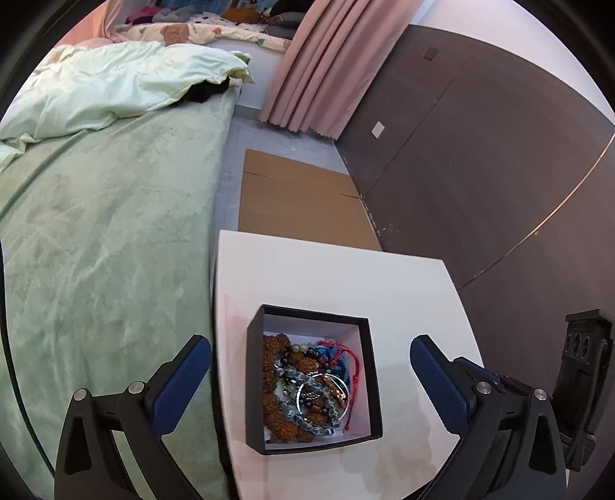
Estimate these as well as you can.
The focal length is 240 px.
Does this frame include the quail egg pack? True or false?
False
Find the white table. Give the pixel, then the depth in centimetres.
[330, 277], 31.1 centimeters
Who's closer to the camera, the dark wall at [480, 173] or the spot at [403, 94]?
The dark wall at [480, 173]
